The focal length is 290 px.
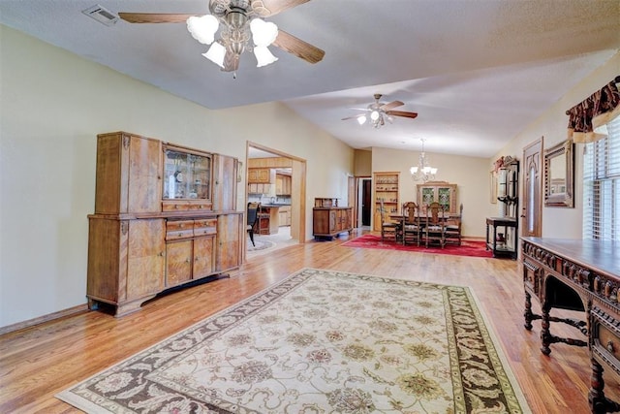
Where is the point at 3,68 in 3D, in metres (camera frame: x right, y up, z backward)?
(-2.35, 1.06, -2.21)

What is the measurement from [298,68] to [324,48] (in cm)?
42

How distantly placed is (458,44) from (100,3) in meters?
2.58

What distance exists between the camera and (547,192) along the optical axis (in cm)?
396

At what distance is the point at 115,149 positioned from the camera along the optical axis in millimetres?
2682

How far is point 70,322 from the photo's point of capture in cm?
250

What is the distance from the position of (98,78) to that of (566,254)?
13.3ft

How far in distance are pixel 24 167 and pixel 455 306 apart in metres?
4.07

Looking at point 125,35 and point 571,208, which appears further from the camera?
point 571,208

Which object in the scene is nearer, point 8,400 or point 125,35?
point 8,400

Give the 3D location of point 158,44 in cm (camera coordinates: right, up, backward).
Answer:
(-126, 135, -238)

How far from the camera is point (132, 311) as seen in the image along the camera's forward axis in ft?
8.86

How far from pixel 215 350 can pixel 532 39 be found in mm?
3273

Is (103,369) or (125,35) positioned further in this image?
(125,35)

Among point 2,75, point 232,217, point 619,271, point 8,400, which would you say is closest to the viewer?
point 619,271

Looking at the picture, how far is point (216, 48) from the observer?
194cm

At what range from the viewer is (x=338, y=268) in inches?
180

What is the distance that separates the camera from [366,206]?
1311cm

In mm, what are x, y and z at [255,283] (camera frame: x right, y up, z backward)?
(-703, -982, -3691)

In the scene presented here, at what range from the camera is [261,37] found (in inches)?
64.9

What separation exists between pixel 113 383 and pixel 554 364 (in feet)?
9.13

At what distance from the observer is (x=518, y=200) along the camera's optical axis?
5387 millimetres

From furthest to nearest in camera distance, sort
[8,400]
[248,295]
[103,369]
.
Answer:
[248,295]
[103,369]
[8,400]
